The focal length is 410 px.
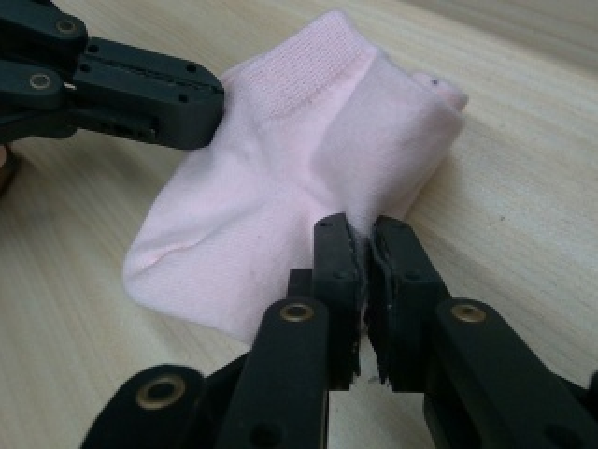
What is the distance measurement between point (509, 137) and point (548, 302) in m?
0.049

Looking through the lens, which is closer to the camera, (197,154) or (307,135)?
(307,135)

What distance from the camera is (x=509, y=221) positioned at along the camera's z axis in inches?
4.20

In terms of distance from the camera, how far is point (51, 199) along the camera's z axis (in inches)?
6.95

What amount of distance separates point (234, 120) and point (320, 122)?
2.6 centimetres

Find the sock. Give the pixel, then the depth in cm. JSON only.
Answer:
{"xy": [292, 169], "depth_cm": 10.0}

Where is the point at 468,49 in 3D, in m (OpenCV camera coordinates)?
(0.056, -0.058, 0.131)

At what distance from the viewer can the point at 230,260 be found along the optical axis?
0.092 meters

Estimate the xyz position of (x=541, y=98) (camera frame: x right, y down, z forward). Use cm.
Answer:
(7.2, -3.8, 11.6)

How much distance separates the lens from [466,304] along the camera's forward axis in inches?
2.58

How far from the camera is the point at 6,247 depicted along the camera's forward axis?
175 mm

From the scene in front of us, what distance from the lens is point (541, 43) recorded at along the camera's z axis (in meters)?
0.122

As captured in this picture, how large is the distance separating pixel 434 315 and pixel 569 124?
0.272 ft

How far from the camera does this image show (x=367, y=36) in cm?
14.8

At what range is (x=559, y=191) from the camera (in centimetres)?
10.5

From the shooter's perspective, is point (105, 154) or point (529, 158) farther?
point (105, 154)
